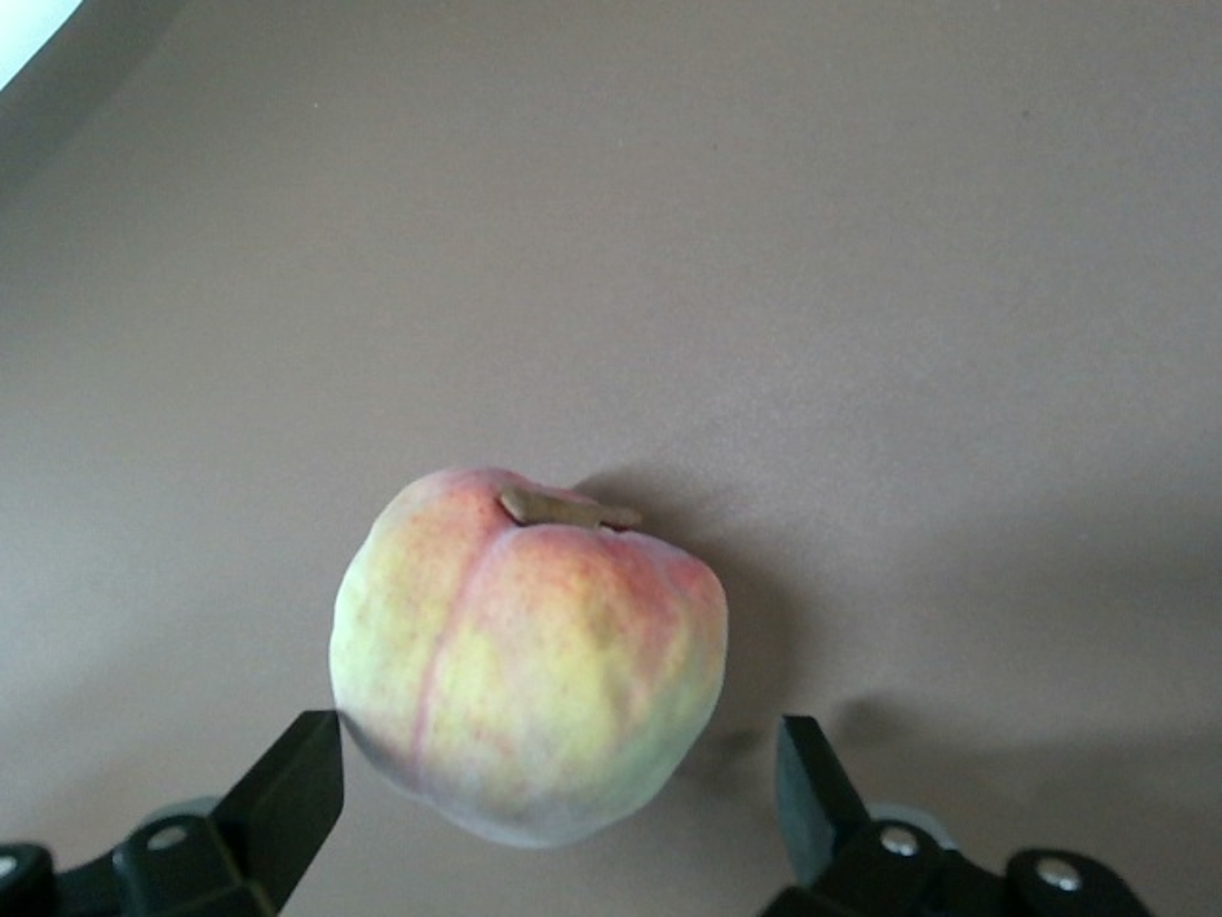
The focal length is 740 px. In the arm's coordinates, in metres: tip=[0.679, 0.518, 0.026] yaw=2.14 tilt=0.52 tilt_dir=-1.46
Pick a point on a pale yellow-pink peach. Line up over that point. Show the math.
Pale yellow-pink peach: pixel (531, 652)
Spot straight below the gripper: (567, 730)
Offset right in the picture: about 0.016 m (measured parallel to the ground, though from here the point appears left of the landing spot)
Offset up in the picture: about 0.023 m
Picture right, in the arm's axes = (cos(yaw), sin(yaw)) = (cos(2.14), sin(2.14)) = (-0.539, 0.842)
Picture up, in the arm's axes = (-sin(yaw), cos(yaw)) = (-0.842, -0.539)
Move = offset right * picture right + offset up * picture up = 0.016 * (-0.539, 0.842) + 0.023 * (-0.842, -0.539) = (-0.028, 0.001) m
Target = tip + move = (0.679, 0.518) + (-0.028, 0.001) = (0.651, 0.519) m
Length of the move = sqrt((-0.028)^2 + 0.001^2) = 0.028 m
Lined up before moving (within 0.02 m)? 0.028 >= 0.02, so no
